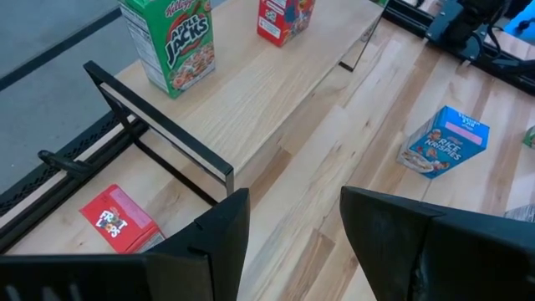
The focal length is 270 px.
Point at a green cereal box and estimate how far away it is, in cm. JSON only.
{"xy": [170, 24], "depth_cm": 24.3}
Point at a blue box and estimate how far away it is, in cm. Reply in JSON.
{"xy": [450, 139], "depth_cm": 40.1}
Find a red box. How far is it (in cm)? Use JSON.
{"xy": [119, 220], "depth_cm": 27.3}
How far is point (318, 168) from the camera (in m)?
0.472
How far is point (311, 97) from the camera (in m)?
0.545
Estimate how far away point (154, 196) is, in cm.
41.0
